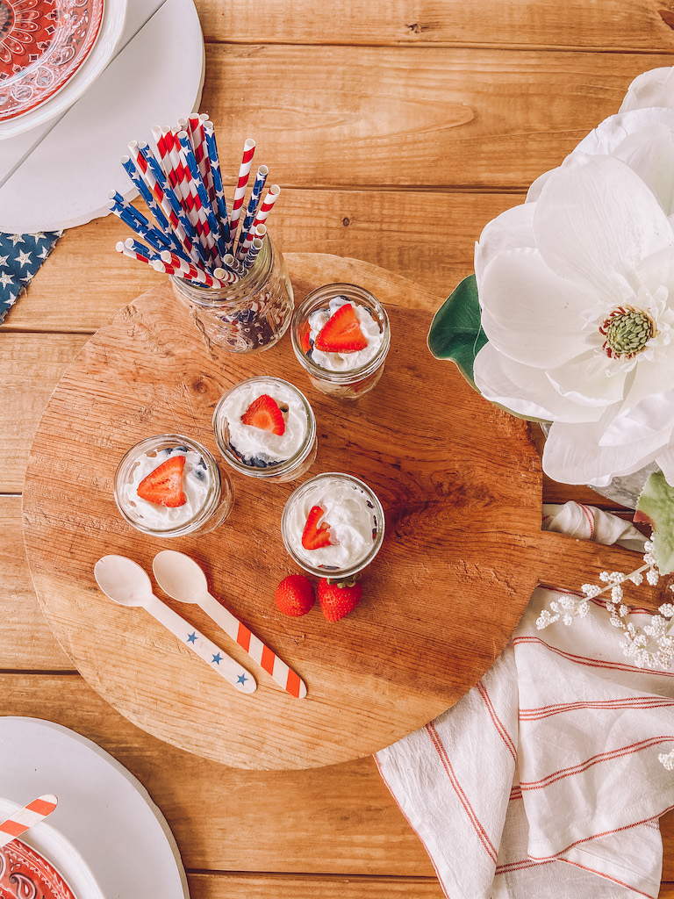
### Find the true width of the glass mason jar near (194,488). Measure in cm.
Around 7.5 centimeters

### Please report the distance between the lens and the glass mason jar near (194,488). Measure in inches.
Around 25.7 inches

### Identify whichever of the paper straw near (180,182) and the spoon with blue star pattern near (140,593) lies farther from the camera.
The spoon with blue star pattern

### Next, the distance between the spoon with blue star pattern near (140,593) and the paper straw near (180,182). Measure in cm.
Around 29.7 centimeters

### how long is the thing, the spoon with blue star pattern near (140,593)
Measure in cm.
Around 14.9 centimeters

